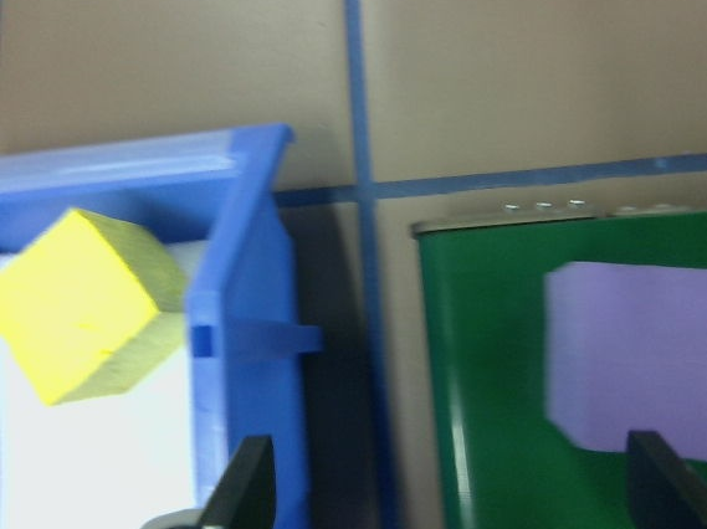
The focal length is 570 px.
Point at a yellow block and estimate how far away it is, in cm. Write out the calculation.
Position in the image: (92, 317)
Edges: (20, 366), (162, 246)
Size in the image = sqrt((162 - 20)**2 + (366 - 246)**2) = 186 px
True size ~ 8.1 cm
Depth = focal length * true size / size in the image = 570 * 8.1 / 186 = 24.8 cm
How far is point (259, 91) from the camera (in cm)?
34.4
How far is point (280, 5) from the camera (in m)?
0.352
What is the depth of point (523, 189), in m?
0.319
